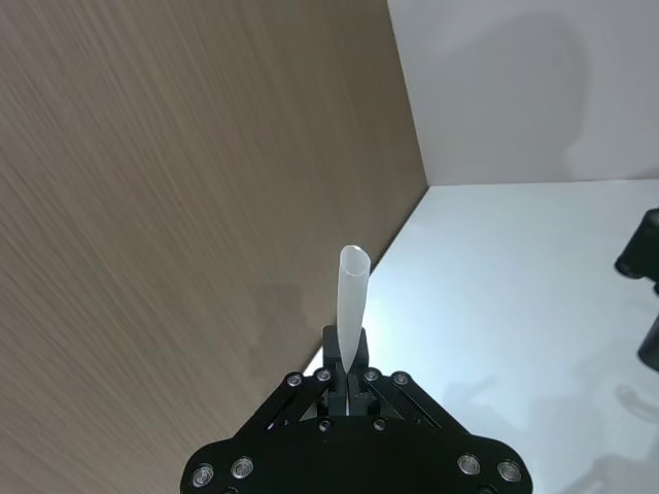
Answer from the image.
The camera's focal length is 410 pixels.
nearest to cam (the spot at pixel (x=102, y=326)|the spot at pixel (x=506, y=459))	the spot at pixel (x=506, y=459)
farther item, the spot at pixel (x=228, y=447) vs the spot at pixel (x=484, y=101)	the spot at pixel (x=484, y=101)
camera range to the spot at pixel (x=157, y=180)	13.1 inches
